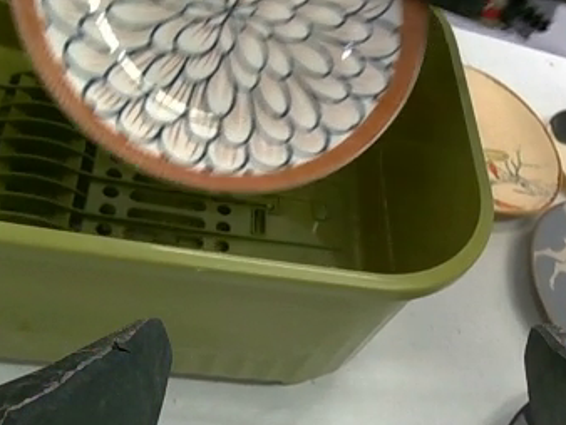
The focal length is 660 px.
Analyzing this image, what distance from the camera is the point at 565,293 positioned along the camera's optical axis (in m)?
0.536

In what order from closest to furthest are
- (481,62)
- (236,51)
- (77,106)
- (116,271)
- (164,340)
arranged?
(164,340) → (116,271) → (77,106) → (236,51) → (481,62)

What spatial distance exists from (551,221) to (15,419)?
1.842ft

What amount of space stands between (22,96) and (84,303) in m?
0.230

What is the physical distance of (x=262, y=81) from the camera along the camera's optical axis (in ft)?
1.188

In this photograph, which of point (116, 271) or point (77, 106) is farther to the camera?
point (77, 106)

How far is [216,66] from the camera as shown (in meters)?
0.355

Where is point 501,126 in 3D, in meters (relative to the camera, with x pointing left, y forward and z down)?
(-0.222, 0.652, -0.088)

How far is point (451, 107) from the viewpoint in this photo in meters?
0.405

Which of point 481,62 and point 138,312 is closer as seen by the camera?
point 138,312

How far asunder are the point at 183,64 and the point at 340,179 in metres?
0.201

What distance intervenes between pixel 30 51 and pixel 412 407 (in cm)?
31.6

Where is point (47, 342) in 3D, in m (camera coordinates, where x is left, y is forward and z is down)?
(0.121, 0.354, 0.068)

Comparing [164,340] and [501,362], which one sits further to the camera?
[501,362]

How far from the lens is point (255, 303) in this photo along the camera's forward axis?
1.024 ft

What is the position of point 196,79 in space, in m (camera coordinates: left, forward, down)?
(0.043, 0.349, -0.067)

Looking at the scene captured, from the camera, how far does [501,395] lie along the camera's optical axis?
0.468 metres

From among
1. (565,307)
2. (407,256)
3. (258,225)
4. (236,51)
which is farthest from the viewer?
(565,307)

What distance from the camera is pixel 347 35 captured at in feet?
1.229

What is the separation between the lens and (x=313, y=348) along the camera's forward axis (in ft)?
1.193

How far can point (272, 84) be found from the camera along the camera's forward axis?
36.3cm

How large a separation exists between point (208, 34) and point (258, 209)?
0.529 ft

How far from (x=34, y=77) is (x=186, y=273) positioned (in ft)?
0.938
